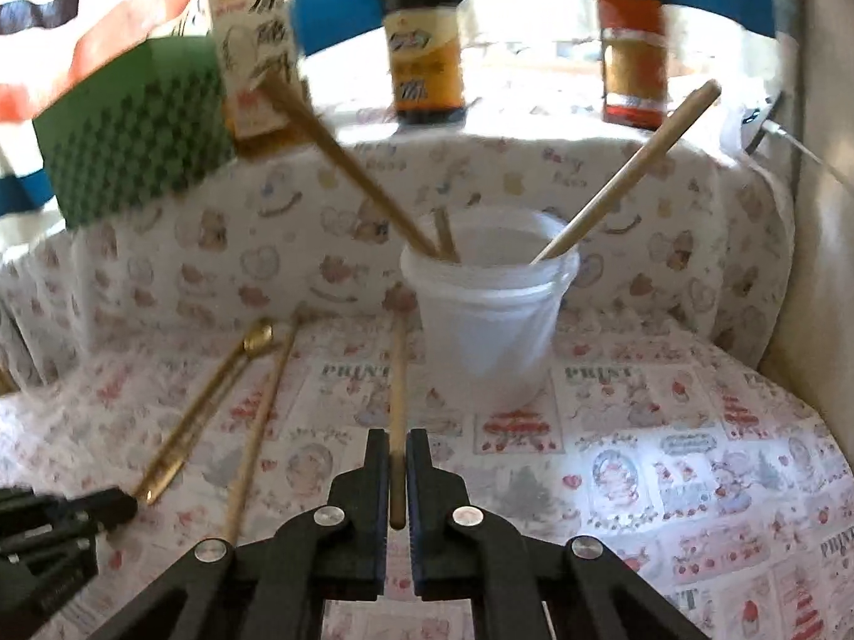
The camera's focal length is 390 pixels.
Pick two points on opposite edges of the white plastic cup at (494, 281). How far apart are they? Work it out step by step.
True size ≈ 12.8 cm
Opposite edges: (476, 208), (526, 403)
Size in the image = √((526 − 476)² + (403 − 208)²) = 201 px
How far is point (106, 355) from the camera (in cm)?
34.8
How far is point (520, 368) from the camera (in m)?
0.209
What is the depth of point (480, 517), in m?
0.072
